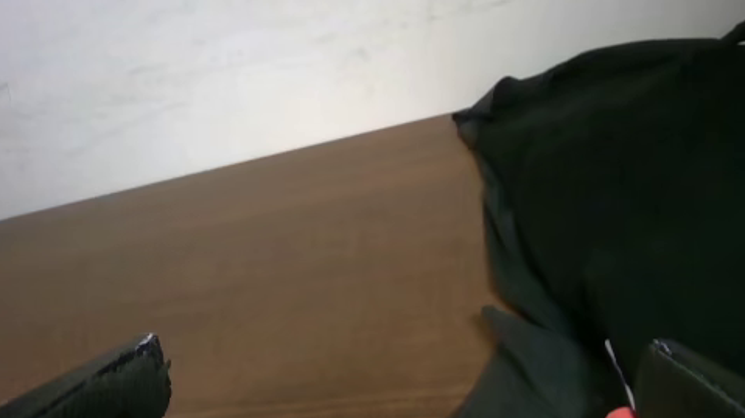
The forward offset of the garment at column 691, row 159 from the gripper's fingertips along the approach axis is 28.6 centimetres.
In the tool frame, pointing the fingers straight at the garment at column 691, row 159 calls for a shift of 22.0 centimetres right and 7.5 centimetres down.
